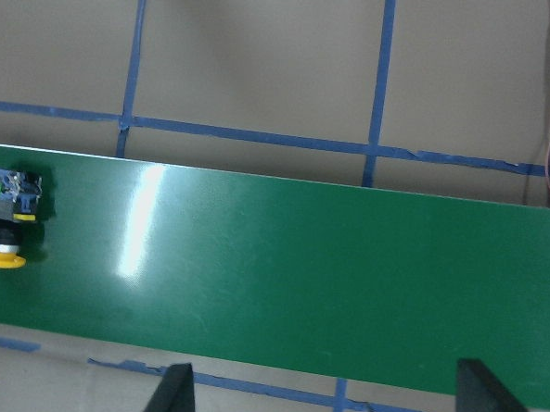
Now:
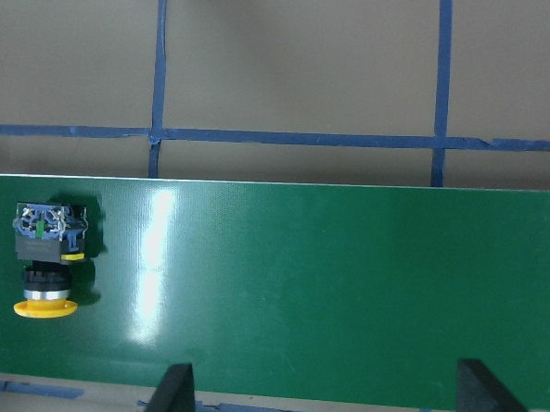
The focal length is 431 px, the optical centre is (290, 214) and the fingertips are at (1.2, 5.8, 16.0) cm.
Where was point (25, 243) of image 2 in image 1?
out of view
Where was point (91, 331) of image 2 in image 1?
[37, 285]
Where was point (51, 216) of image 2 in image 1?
[8, 179]
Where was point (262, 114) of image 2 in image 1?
[220, 111]
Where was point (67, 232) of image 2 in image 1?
[21, 195]
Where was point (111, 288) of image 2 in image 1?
[59, 249]
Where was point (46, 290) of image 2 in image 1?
out of view
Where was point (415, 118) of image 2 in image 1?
[352, 126]
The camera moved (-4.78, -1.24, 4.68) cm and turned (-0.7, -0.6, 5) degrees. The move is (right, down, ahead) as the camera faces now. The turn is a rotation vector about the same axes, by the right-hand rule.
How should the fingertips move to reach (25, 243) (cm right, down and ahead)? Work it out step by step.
Match in image 1: out of view, so can't triangulate
Depth ≈ 30.3 cm
Right of the camera = (x - centre x) · depth / focal length = (25 - 290) · 30.3 / 431 = -18.6 cm
Down from the camera = (y - centre y) · depth / focal length = (243 - 214) · 30.3 / 431 = 2.0 cm
Offset = (right, down, depth) - fingertips = (-18.6, 2.0, 30.3) - (1.2, 5.8, 16.0) = (-19.8, -3.8, 14.3) cm
Between the fingers? no
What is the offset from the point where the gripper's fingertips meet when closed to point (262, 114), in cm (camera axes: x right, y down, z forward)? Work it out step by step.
Match in image 1: (220, 111)
Lens distortion: small
With the camera's turn undone = (220, 111) rotated by (0.7, 0.6, -5) degrees = (215, 112)
Disparity in x = 215 - 262 = -47 px
Pixels from centre = 215 - 290 = -75 px
Depth = (focal length · move right - pixels from centre · move ahead) / disparity = (431 · (-4.78) - (-75) · 4.68) / (-47) = (-2060.18 - (-351)) / (-47) = -1709.18 / (-47) = 36.4 cm
Right of the camera = (x - centre x) · depth / focal length = (262 - 290) · 36.4 / 431 = -2.4 cm
Down from the camera = (y - centre y) · depth / focal length = (114 - 214) · 36.4 / 431 = -8.4 cm
Offset = (right, down, depth) - fingertips = (-2.4, -8.4, 36.4) - (1.2, 5.8, 16.0) = (-3.6, -14.2, 20.4) cm
Between the fingers? no
